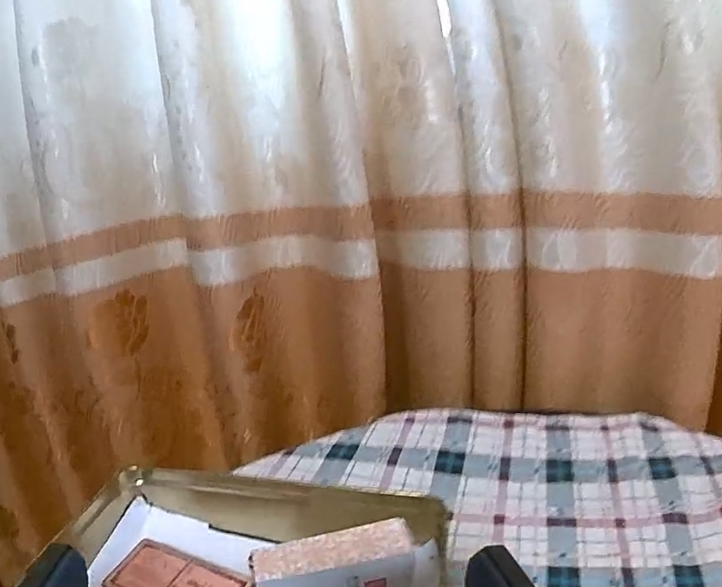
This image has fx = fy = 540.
Tell me the distance from the camera to the point at x=531, y=46. 0.39m
Do you think the point at x=66, y=225 or the point at x=63, y=335 is closer to the camera? The point at x=66, y=225
Tell me how far into the scene the point at x=238, y=100 sits, measured from the camera. 0.52m
Verify: the point at x=695, y=452 has smaller depth from the camera than the point at x=245, y=293. Yes
Does the point at x=618, y=43 lie beyond 0.5m of the camera? No
How far would I have to move to get from the point at x=245, y=293 to the point at x=63, y=335 in a straight line? 0.30m
distance the point at x=618, y=43 and the point at x=531, y=46 0.08m
